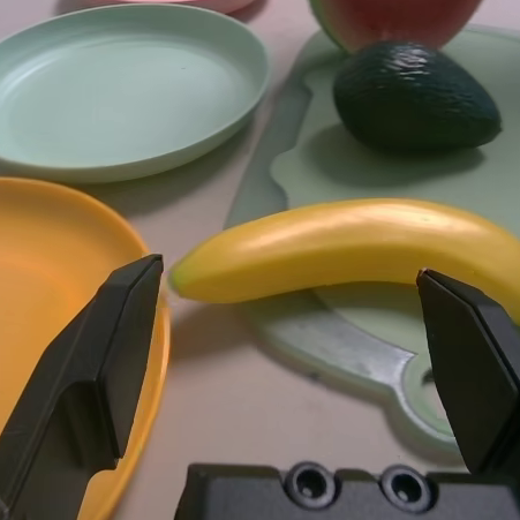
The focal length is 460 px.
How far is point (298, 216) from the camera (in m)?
0.177
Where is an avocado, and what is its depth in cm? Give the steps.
Location: (405, 97)
Edge pixels: (417, 44), (417, 151)
Size in pixels = 151 - 44 = 107 px
Real size ≈ 5.3 cm
Distance = focal length · real size / size in pixels = 460 · 5.3 / 107 = 22.8 cm
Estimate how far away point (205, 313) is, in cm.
19.2
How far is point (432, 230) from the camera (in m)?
0.173
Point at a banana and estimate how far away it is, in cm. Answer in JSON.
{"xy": [363, 240], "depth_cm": 17.3}
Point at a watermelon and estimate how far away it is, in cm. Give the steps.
Location: (361, 10)
Edge pixels: (315, 14), (472, 14)
Size in pixels = 472 - 315 = 157 px
Real size ≈ 10.6 cm
Distance = focal length · real size / size in pixels = 460 · 10.6 / 157 = 31.1 cm
